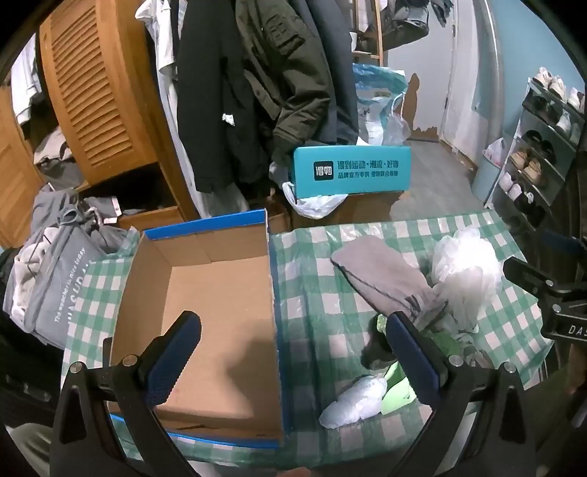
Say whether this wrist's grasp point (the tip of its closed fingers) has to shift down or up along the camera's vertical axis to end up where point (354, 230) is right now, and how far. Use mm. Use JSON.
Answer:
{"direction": "up", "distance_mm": 68}

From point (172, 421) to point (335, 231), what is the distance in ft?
1.435

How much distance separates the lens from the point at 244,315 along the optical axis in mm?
346

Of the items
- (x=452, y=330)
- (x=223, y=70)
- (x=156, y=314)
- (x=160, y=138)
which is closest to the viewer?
(x=452, y=330)

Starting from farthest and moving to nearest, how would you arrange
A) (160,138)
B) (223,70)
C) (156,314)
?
(160,138) → (223,70) → (156,314)

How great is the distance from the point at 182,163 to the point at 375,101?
599mm

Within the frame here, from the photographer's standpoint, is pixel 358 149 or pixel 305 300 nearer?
pixel 305 300

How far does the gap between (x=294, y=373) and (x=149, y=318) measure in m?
0.248

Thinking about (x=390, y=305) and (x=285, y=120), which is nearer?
(x=390, y=305)

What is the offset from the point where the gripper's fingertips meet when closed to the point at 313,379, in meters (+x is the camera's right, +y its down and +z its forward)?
(0.029, 0.144, 0.134)

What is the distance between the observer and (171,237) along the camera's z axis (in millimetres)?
346

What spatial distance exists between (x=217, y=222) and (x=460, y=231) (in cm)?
40.6

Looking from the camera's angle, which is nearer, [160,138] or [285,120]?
[285,120]

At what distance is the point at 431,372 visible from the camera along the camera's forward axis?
0.184ft

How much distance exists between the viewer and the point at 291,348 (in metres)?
0.301

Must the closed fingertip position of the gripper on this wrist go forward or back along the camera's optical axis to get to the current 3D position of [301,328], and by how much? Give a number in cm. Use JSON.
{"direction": "forward", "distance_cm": 18.6}

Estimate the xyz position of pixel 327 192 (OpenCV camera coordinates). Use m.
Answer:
(0.092, -0.144, 0.581)

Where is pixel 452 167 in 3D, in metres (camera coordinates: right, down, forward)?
(1.170, -0.583, 1.262)

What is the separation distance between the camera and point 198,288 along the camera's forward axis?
381mm

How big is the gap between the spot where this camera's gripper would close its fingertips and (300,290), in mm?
224

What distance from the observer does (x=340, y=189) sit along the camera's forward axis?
57.9 cm

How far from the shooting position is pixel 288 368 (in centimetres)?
28.3

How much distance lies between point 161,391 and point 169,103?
0.703 meters

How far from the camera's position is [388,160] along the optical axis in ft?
1.797

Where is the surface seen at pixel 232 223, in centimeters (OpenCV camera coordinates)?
(-9.2, -3.7, 33.7)

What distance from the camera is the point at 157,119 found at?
56.0 cm

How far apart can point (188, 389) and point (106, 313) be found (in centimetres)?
27.4
